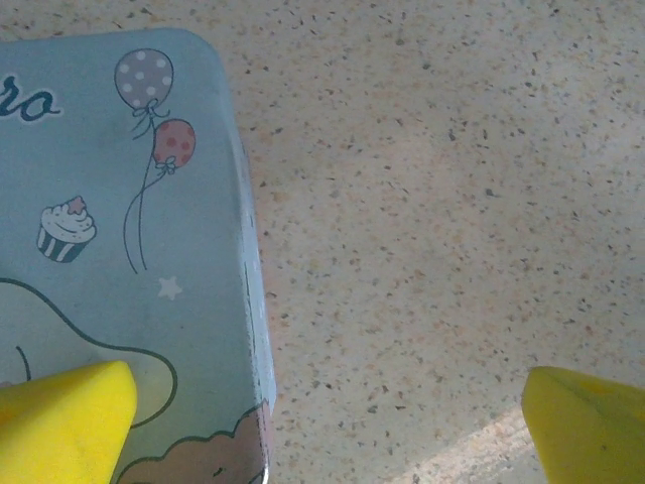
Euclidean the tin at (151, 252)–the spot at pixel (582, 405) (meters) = 0.098
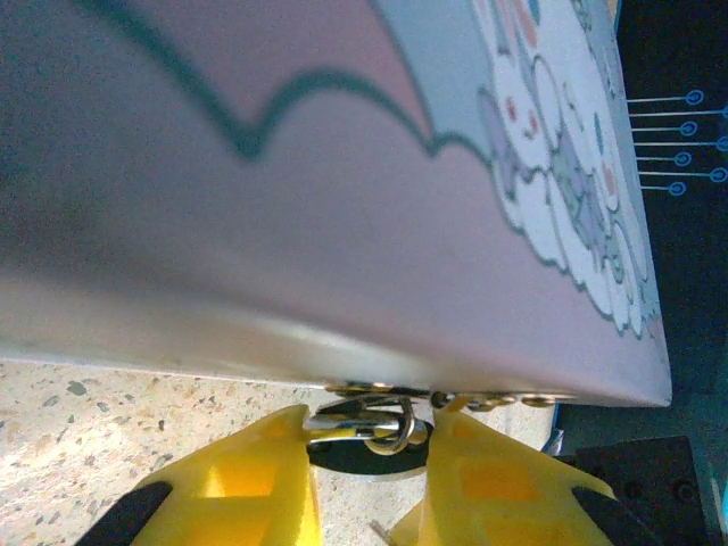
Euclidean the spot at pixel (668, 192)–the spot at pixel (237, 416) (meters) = 0.612
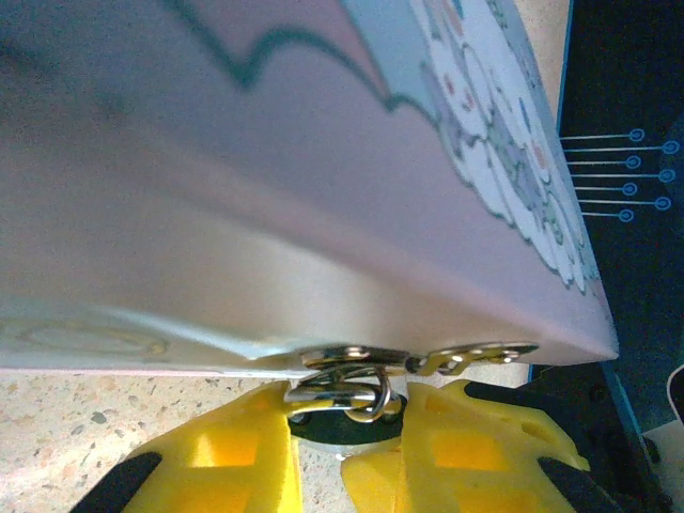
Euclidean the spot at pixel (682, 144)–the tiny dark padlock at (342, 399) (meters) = 0.656
